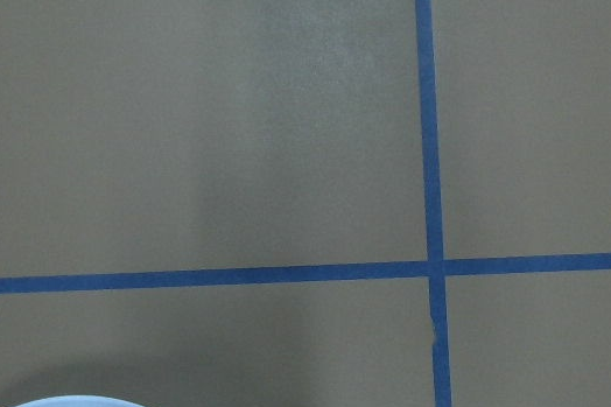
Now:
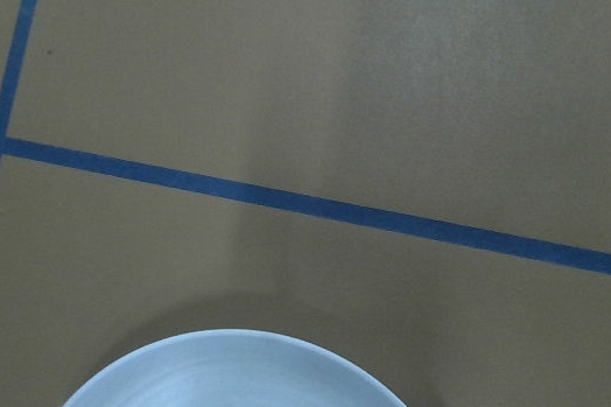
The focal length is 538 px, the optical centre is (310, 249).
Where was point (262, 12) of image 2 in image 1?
[22, 135]
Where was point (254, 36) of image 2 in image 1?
[19, 155]
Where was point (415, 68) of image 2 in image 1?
[152, 154]
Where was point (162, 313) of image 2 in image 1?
out of view
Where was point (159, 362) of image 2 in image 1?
out of view
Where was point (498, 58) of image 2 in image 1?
[214, 133]
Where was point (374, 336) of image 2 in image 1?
[167, 375]
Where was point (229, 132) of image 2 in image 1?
[14, 237]
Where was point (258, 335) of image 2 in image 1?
[62, 399]
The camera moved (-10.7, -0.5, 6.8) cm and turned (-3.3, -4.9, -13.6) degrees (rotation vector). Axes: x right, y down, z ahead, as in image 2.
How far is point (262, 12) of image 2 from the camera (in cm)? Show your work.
Match in image 1: (22, 135)
Lens distortion: small
Corrected for the turn = (22, 135) rotated by (3.3, 4.9, 13.6) degrees = (111, 49)
Disparity in x = 111 - 262 = -151 px
Pixels from centre = 111 - 310 = -199 px
Depth = (focal length * move right - pixels from centre * move ahead) / disparity = (538 * (-10.7) - (-199) * 6.8) / (-151) = (-5756.6 - (-1353.2)) / (-151) = -4403.4 / (-151) = 29.2 cm
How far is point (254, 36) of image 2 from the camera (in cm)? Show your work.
Match in image 1: (19, 155)
Lens distortion: small
Corrected for the turn = (19, 155) rotated by (3.3, 4.9, 13.6) degrees = (104, 68)
Disparity in x = 104 - 254 = -150 px
Pixels from centre = 104 - 310 = -206 px
Depth = (focal length * move right - pixels from centre * move ahead) / disparity = (538 * (-10.7) - (-206) * 6.8) / (-150) = (-5756.6 - (-1400.8)) / (-150) = -4355.8 / (-150) = 29.0 cm
